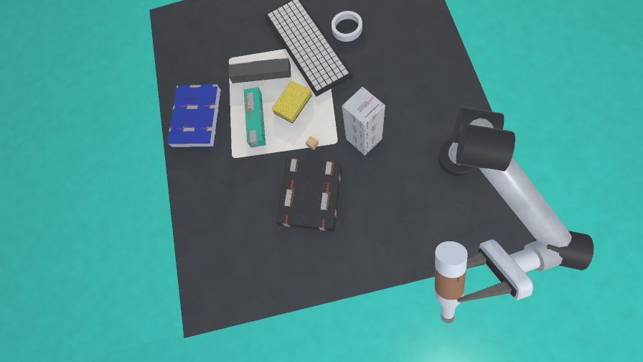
camera to the box @ (254, 117) distance pls
43.2 inches
The sponge @ (291, 101) from the bottle @ (449, 277), distance?
26.0 inches
How distant is the box @ (254, 117) from pixel (339, 14)?
17.3 inches
Checking: how far is pixel (125, 195) from my camera right now?
82.6 inches
depth from camera for the bottle @ (449, 277)
28.9 inches
Judging by depth only, is pixel (302, 55) nearer to the viewer than pixel (635, 351)? (Y/N)
Y
How far away from the viewer does the sponge @ (291, 101) sit?
43.7 inches
Estimate the distance from the camera to pixel (339, 14).
46.9 inches
